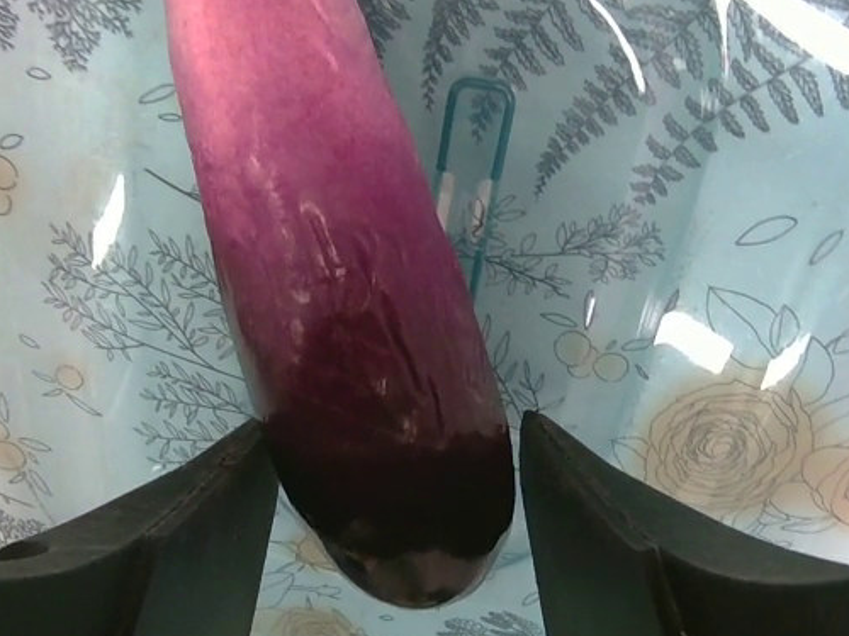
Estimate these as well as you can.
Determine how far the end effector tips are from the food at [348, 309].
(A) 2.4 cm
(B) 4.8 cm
B
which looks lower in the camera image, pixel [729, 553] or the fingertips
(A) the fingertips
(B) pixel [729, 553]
B
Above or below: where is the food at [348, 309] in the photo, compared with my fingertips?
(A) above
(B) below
A
